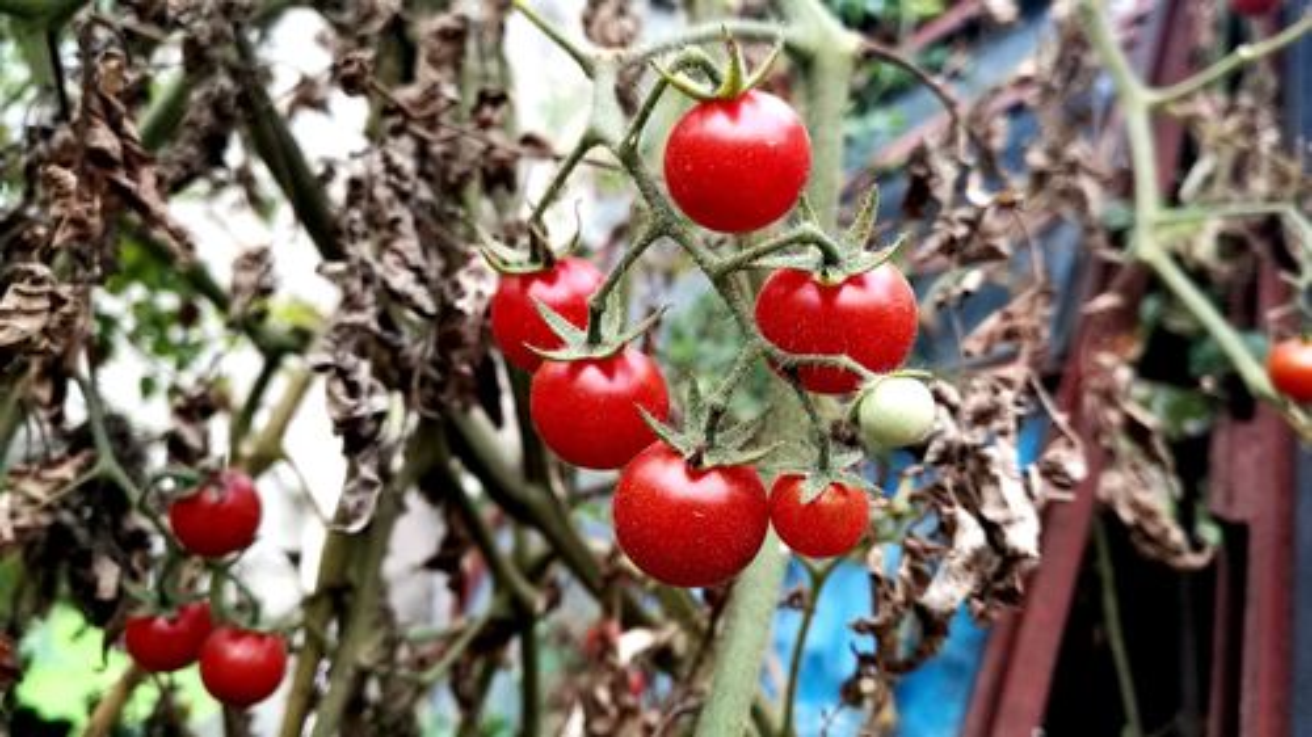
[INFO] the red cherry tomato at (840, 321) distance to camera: 33 centimeters
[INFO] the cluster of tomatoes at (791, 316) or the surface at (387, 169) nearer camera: The cluster of tomatoes at (791, 316)
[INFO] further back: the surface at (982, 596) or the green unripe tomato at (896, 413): The surface at (982, 596)
